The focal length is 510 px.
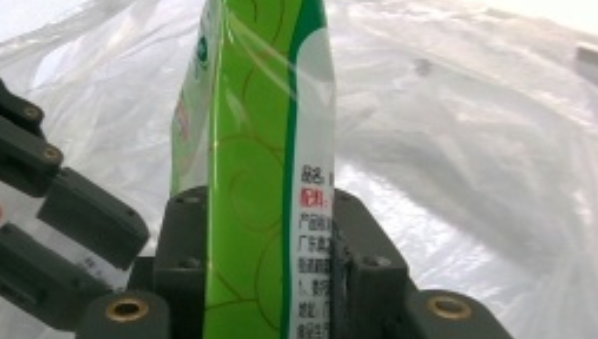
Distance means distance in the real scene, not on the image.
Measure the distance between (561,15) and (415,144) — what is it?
0.305 feet

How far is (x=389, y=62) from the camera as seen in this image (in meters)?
0.216

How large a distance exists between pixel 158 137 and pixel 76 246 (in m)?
0.062

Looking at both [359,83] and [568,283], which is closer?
[568,283]

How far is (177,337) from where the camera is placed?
76mm

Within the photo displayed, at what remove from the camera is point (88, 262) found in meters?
0.216

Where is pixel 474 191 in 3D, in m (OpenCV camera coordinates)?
(0.063, 0.009, 0.197)

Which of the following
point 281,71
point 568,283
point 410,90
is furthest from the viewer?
point 410,90

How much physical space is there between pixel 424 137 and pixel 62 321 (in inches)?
5.79

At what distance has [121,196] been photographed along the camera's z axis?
22.7 cm

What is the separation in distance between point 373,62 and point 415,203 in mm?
60

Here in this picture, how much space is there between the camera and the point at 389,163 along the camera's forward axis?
8.42 inches

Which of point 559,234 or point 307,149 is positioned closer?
point 307,149

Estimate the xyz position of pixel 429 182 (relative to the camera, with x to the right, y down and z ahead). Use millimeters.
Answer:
(49, 6, 205)

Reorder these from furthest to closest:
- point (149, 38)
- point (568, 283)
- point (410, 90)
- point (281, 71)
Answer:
1. point (149, 38)
2. point (410, 90)
3. point (568, 283)
4. point (281, 71)

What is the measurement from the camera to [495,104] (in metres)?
0.185

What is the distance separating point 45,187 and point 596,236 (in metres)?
0.177

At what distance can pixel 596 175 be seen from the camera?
149mm

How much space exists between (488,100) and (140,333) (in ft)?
0.511

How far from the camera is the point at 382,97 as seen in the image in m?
0.216

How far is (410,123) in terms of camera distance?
210 mm

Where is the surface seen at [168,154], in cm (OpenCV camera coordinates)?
(-6.0, -0.7, 22.9)

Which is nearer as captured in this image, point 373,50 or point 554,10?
point 373,50
